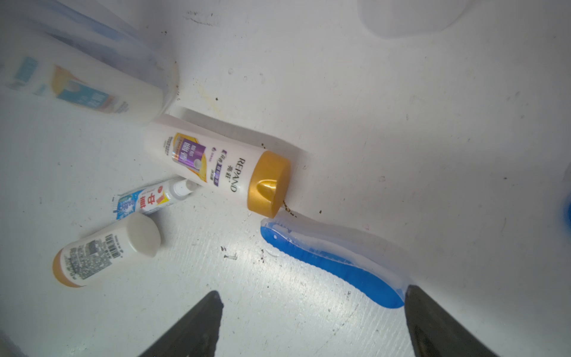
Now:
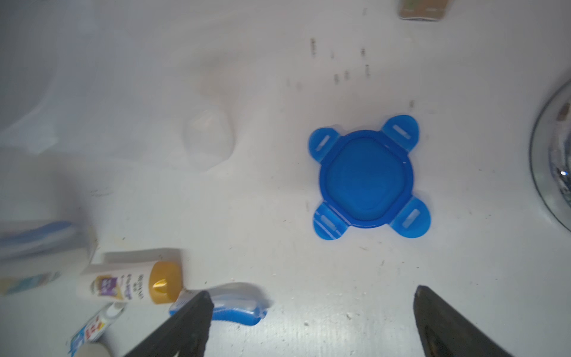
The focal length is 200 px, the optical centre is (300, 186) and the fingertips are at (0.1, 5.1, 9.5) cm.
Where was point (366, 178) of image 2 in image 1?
out of view
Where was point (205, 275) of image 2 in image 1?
[324, 201]
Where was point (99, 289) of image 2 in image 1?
[177, 151]
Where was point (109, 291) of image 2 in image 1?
[191, 161]
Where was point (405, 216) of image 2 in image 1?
out of view
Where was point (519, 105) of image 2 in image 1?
out of view
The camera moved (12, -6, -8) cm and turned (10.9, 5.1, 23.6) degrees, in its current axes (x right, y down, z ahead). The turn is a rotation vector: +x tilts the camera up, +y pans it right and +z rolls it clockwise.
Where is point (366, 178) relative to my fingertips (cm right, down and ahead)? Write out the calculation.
Match in image 1: out of view, so can't triangulate
Estimated depth ≈ 18.8 cm
Right of the camera = (x - centre x) * depth / focal length = (366 - 300) * 18.8 / 200 = 6.2 cm
Down from the camera = (y - centre y) * depth / focal length = (178 - 186) * 18.8 / 200 = -0.8 cm
Offset = (right, down, depth) - fingertips = (6.2, -0.8, 18.8) - (0.1, 5.1, 9.5) = (6.1, -5.9, 9.3) cm
Between the fingers? no
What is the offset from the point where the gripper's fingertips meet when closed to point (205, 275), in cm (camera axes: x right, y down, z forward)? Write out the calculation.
Match in image 1: (324, 201)
Lens distortion: small
With the camera's turn undone = (324, 201) rotated by (-10.9, -5.1, -23.6) degrees = (319, 231)
Shift in x = 319 - 205 = 114 px
Pixels from centre = 319 - 300 = 19 px
Depth = (focal length * move right - pixels from centre * move ahead) / shift = (200 * 12 - 19 * (-8)) / 114 = (2400 - (-152)) / 114 = 2552 / 114 = 22.4 cm
Right of the camera ≈ -10.8 cm
Down from the camera ≈ 9.3 cm
Offset = (right, down, depth) - fingertips = (-10.8, 9.3, 22.4) - (0.1, 5.1, 9.5) = (-10.9, 4.2, 12.9) cm
Between the fingers? no
